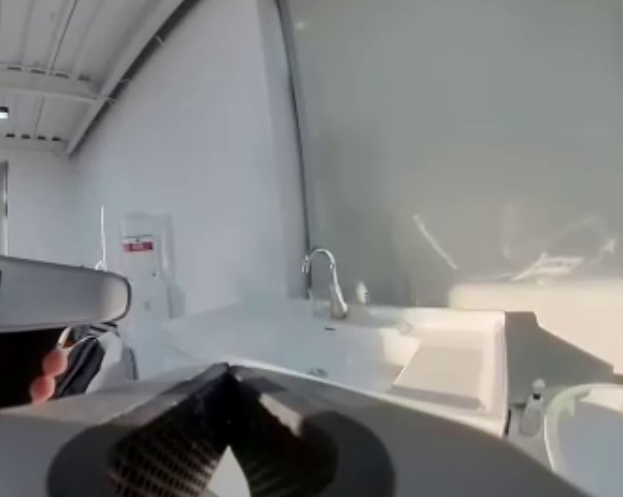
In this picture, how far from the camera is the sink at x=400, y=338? ~78 centimeters
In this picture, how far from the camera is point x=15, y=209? ~240 centimeters
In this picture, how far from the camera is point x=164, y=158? ~158 centimeters
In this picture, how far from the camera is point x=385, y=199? ~104 centimeters
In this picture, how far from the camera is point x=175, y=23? ~143 centimeters
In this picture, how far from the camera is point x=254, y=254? ~121 centimeters
